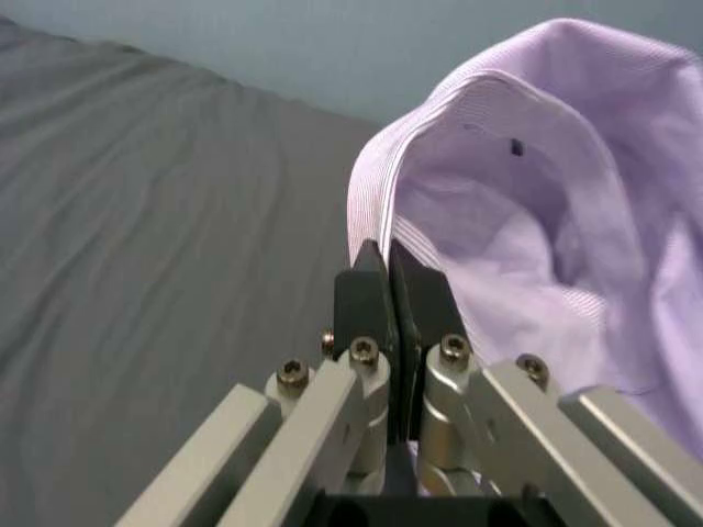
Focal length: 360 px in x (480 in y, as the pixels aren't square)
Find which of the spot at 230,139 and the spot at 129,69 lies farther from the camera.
The spot at 129,69
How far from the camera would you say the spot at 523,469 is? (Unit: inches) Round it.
~3 inches
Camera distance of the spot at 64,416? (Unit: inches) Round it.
~9 inches
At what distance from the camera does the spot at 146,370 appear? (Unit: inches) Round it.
~10 inches
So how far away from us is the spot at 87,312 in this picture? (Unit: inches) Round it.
~11 inches
